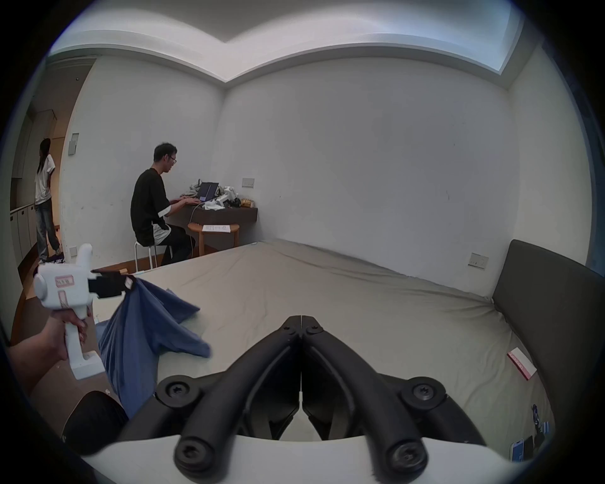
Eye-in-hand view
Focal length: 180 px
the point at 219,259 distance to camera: 103 cm
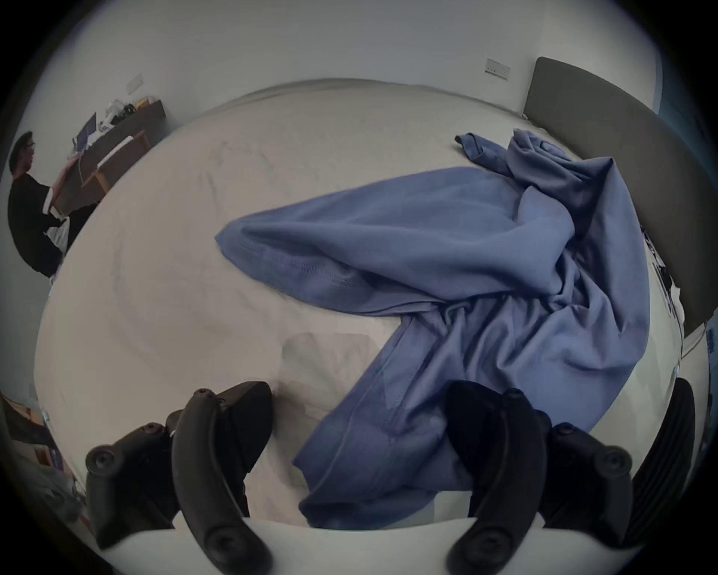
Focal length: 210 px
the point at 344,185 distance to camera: 19 cm
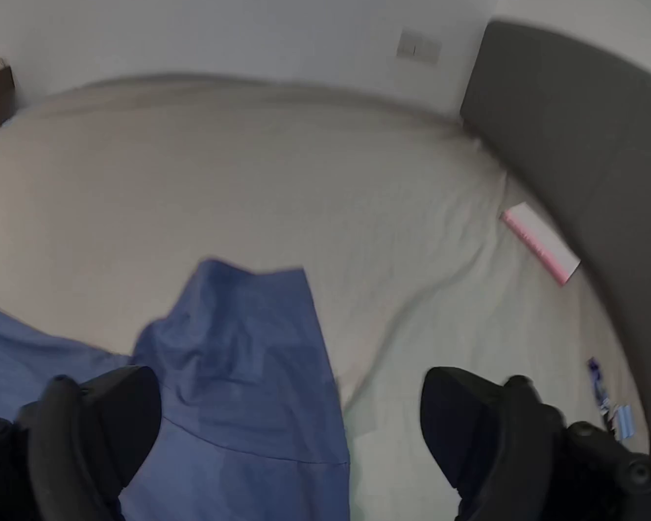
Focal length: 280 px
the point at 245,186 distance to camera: 44 cm
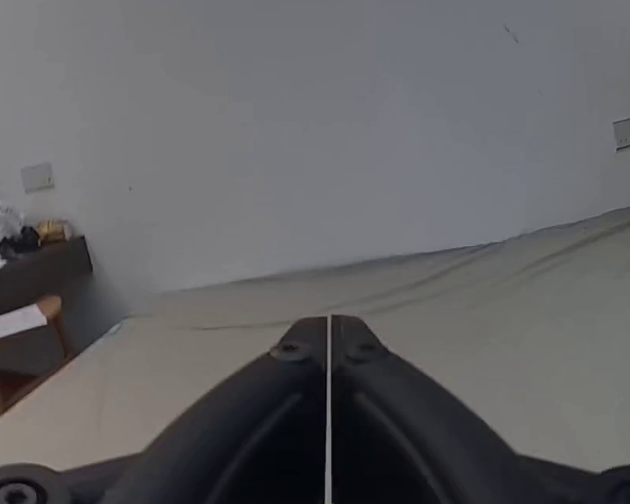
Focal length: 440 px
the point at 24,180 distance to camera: 154 cm
